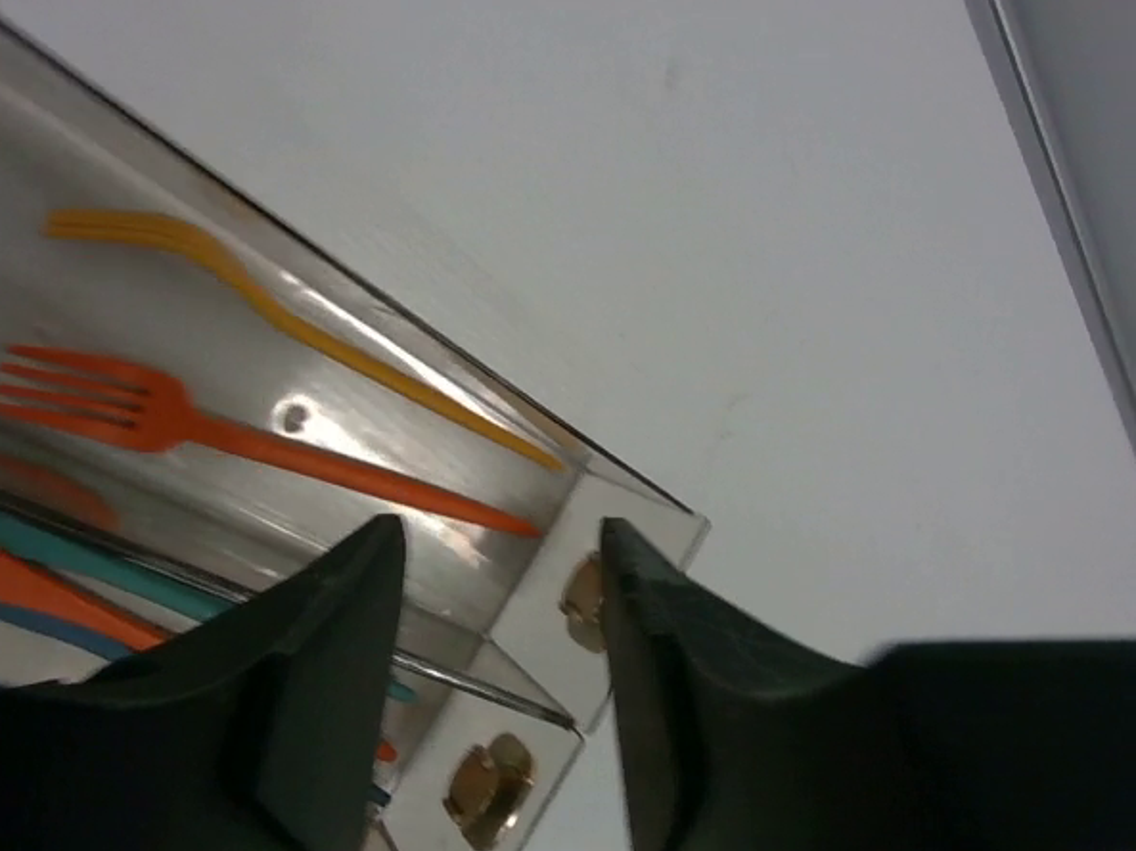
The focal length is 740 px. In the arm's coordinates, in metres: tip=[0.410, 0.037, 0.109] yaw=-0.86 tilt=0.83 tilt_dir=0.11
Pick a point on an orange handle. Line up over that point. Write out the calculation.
Orange handle: at (240, 439)
Spot straight below the gripper: (334, 434)
Offset right in the image ≈ -0.029 m
Offset up in the image ≈ 0.002 m
Image right, in the arm's axes = (cos(yaw), sin(yaw)) = (cos(-0.86), sin(-0.86)) = (0.652, -0.758)
Image up, in the arm's axes = (-sin(yaw), cos(yaw)) = (0.758, 0.652)
Move = offset right × image right + offset up × image up = -0.029 × (0.652, -0.758) + 0.002 × (0.758, 0.652) = (-0.017, 0.023) m
Goal = tip + move = (0.410, 0.037) + (-0.017, 0.023) = (0.393, 0.060) m
Distance to move = √((-0.017)² + 0.023²) = 0.029 m
Already lined up (within 0.02 m)? 0.029 ≥ 0.02, so no
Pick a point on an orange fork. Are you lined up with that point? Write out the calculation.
Orange fork: at (125, 405)
Spot straight below the gripper: (334, 434)
Offset right in the image ≈ -0.057 m
Offset up in the image ≈ 0.015 m
Image right, in the arm's axes = (cos(yaw), sin(yaw)) = (cos(-0.86), sin(-0.86)) = (0.652, -0.758)
Image up, in the arm's axes = (-sin(yaw), cos(yaw)) = (0.758, 0.652)
Move = offset right × image right + offset up × image up = -0.057 × (0.652, -0.758) + 0.015 × (0.758, 0.652) = (-0.026, 0.053) m
Goal = tip + move = (0.410, 0.037) + (-0.026, 0.053) = (0.384, 0.090) m
Distance to move = √((-0.026)² + 0.053²) = 0.059 m
Lined up (within 0.02 m)? 0.059 ≥ 0.02, so no
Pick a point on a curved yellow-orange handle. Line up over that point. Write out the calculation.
Curved yellow-orange handle: at (146, 229)
Spot straight below the gripper: (334, 434)
Offset right in the image ≈ -0.047 m
Offset up in the image ≈ 0.062 m
Image right, in the arm's axes = (cos(yaw), sin(yaw)) = (cos(-0.86), sin(-0.86)) = (0.652, -0.758)
Image up, in the arm's axes = (-sin(yaw), cos(yaw)) = (0.758, 0.652)
Move = offset right × image right + offset up × image up = -0.047 × (0.652, -0.758) + 0.062 × (0.758, 0.652) = (0.016, 0.076) m
Goal = tip + move = (0.410, 0.037) + (0.016, 0.076) = (0.426, 0.113) m
Distance to move = √(0.016² + 0.076²) = 0.078 m
Already lined up (within 0.02 m)? 0.078 ≥ 0.02, so no
